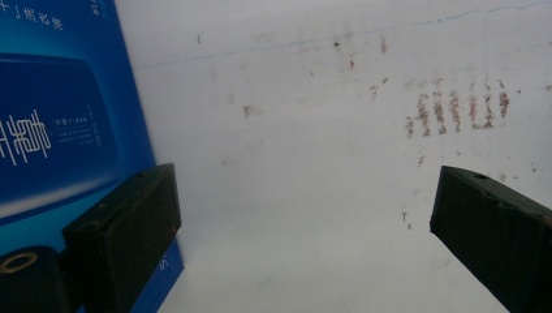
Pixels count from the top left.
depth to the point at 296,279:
9 inches
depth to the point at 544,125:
8 inches
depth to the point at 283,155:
8 inches
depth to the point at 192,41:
8 inches
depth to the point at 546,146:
8 inches
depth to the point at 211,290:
9 inches
